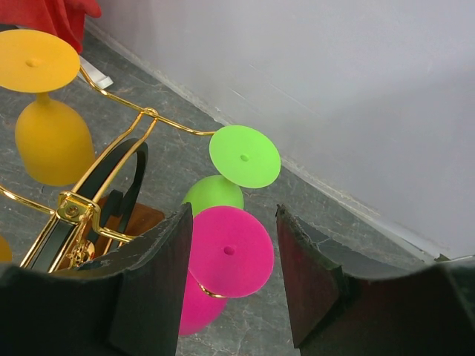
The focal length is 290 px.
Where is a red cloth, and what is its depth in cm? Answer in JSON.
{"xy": [58, 18], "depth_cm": 44.0}
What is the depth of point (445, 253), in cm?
63.5
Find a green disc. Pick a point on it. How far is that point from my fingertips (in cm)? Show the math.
Where the fingertips would meet: pixel (233, 211), depth ~ 14.9 cm
Green disc: pixel (245, 156), depth ~ 29.0 cm
Ahead = object depth - fingertip depth = 29.0 - 14.9 = 14.1 cm
Right of the fingertips ~ 1.0 cm
Down from the fingertips ~ -4.0 cm
Straight-line distance = sqrt(ahead**2 + right**2 + down**2) = sqrt(14.1**2 + 1.0**2 + (-4.0)**2) = 14.7 cm
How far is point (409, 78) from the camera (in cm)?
39.3
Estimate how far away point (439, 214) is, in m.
0.555
